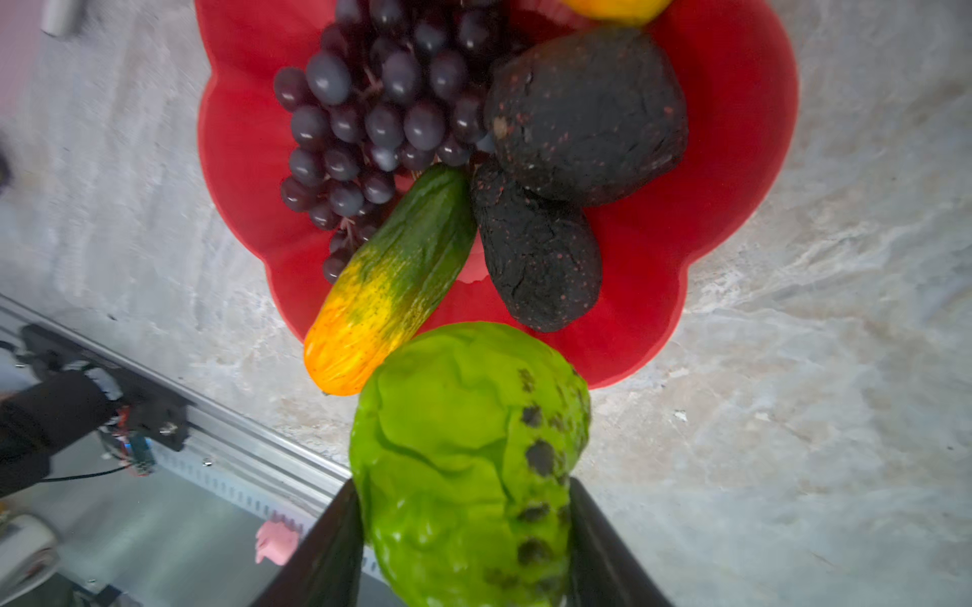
Checking: how far is the long green-orange fruit at pixel <393, 285> from the red plate at pixel <724, 41>? 15.0 cm
What's the minimum gripper opening that fits around the long green-orange fruit? 4.8 cm
How long would the long green-orange fruit be if I held it up to a ruler? 11.4 cm
Checking: how far is the red plate from my camera right now? 11.7 cm
Work out how far the long green-orange fruit is from the camera's viewpoint. 15.8 cm
